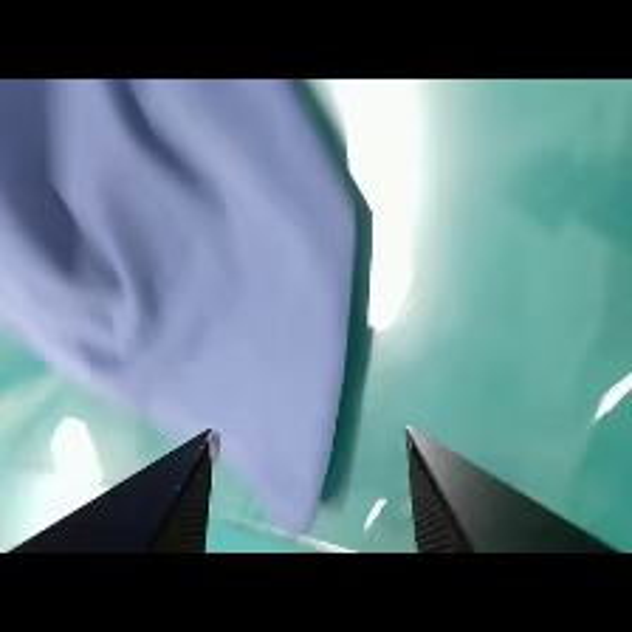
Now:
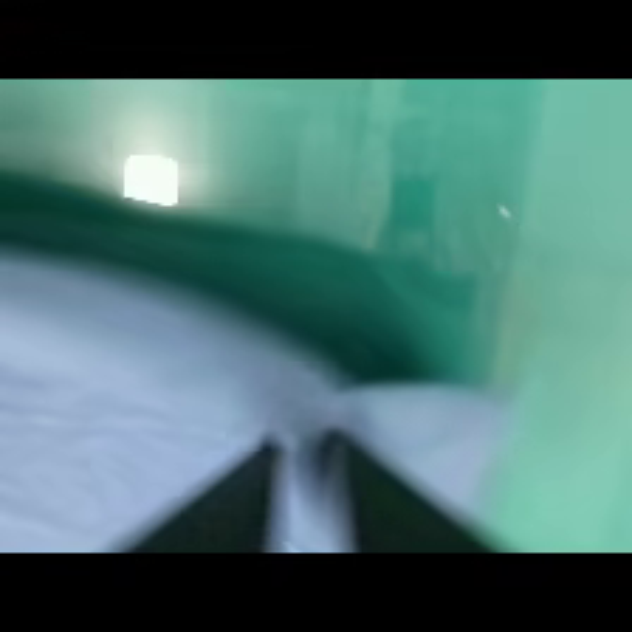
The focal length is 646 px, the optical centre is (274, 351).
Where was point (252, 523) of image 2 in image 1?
on the gripper
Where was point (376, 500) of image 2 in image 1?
on the gripper
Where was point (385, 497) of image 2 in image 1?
on the gripper
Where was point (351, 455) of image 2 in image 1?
on the gripper
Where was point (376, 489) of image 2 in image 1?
on the gripper
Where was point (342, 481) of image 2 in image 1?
on the gripper
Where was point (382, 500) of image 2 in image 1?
on the gripper
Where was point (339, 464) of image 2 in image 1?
on the gripper
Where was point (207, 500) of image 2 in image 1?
on the gripper
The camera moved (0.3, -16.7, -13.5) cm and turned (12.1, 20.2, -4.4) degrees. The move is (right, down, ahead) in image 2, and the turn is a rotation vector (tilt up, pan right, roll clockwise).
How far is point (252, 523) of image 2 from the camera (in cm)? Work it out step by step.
In image 1: it moves with the camera, so can't triangulate
Depth by eye ≈ 11.6 cm
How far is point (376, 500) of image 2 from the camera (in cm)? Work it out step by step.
In image 1: it moves with the camera, so can't triangulate
Depth by eye ≈ 12.1 cm
